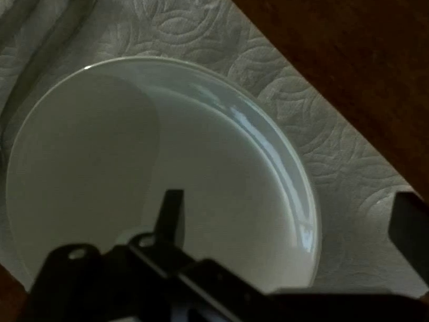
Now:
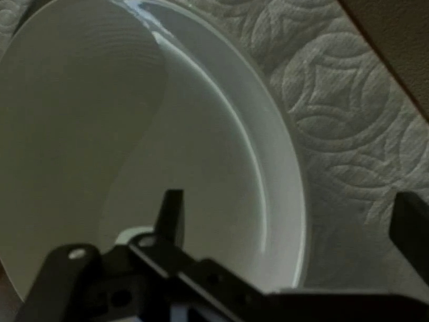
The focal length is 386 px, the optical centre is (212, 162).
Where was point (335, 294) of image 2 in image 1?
on the gripper
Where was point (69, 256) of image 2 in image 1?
on the gripper
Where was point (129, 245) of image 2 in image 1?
on the gripper
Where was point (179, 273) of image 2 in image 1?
on the gripper
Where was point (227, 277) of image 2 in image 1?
on the gripper
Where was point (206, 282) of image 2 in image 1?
on the gripper
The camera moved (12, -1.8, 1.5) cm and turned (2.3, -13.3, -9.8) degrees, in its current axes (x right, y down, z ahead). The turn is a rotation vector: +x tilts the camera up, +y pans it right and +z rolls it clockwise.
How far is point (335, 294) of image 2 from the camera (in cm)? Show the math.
Match in image 1: it moves with the camera, so can't triangulate
Depth ≈ 9.6 cm
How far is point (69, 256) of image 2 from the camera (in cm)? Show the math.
Match in image 1: it moves with the camera, so can't triangulate
Depth ≈ 10.5 cm
